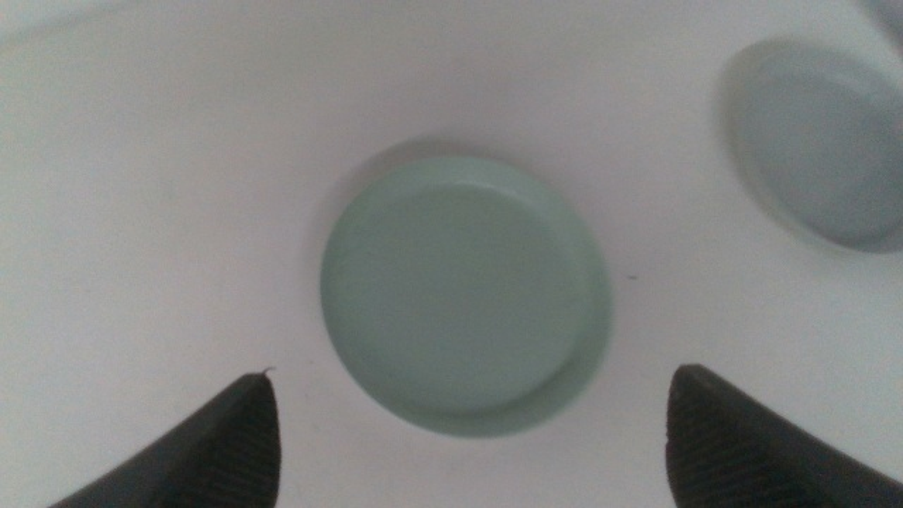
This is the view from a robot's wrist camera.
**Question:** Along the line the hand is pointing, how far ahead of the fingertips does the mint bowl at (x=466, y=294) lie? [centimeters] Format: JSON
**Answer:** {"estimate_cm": 27.3}

